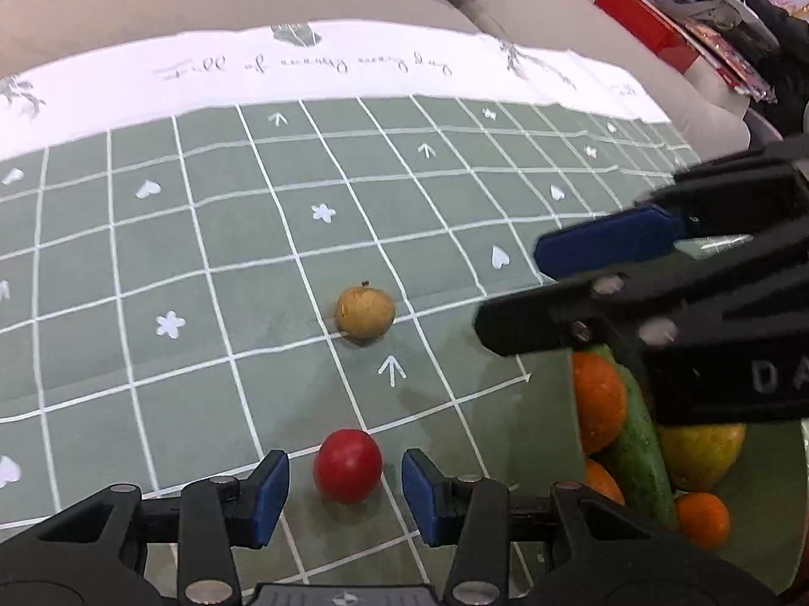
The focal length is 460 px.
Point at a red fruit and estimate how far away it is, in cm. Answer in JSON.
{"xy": [348, 465], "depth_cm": 16.8}
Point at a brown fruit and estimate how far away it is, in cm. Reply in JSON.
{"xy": [364, 315], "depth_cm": 20.0}
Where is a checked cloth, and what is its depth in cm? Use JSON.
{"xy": [97, 371], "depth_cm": 18.4}
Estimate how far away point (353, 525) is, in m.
0.18
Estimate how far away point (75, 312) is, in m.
0.19
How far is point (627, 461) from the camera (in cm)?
17.5
